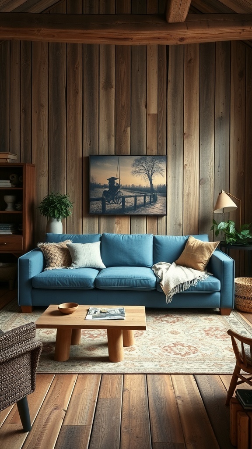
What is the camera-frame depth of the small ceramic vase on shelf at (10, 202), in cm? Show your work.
Opposite edges: (9, 195), (9, 211)
Physical size across the view: about 20.8 cm
Size in the image = 211 - 195 = 16 px
Focal length: about 380 px
Distance from the camera = focal length * physical size / size in the image = 380 * 20.8 / 16 = 494.0 cm
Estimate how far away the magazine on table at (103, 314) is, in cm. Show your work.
Opposite edges: (86, 314), (125, 313)
Physical size across the view: about 30.6 cm
Size in the image = sqrt((125 - 86)^2 + (314 - 313)^2) = 39 px
Distance from the camera = focal length * physical size / size in the image = 380 * 30.6 / 39 = 298.2 cm
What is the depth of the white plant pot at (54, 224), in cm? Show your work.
Opposite edges: (46, 226), (62, 226)
Physical size across the view: about 21.0 cm
Size in the image = 62 - 46 = 16 px
Distance from the camera = focal length * physical size / size in the image = 380 * 21.0 / 16 = 498.8 cm
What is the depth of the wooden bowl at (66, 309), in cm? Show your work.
Opposite edges: (57, 308), (78, 306)
Physical size across the view: about 16.6 cm
Size in the image = sqrt((78 - 57)^2 + (308 - 306)^2) = 21 px
Distance from the camera = focal length * physical size / size in the image = 380 * 16.6 / 21 = 300.4 cm
